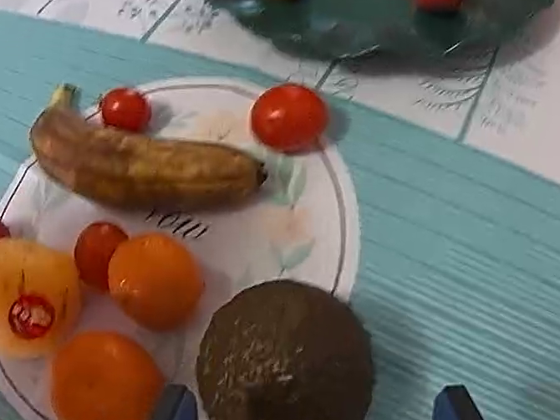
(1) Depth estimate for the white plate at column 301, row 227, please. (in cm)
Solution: around 23.0 cm
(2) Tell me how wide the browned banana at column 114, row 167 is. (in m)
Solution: around 0.034 m
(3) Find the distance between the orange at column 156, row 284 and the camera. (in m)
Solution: around 0.191 m
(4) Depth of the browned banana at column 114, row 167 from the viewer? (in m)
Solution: around 0.217 m
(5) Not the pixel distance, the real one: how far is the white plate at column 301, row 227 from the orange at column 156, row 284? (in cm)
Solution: around 7.2 cm
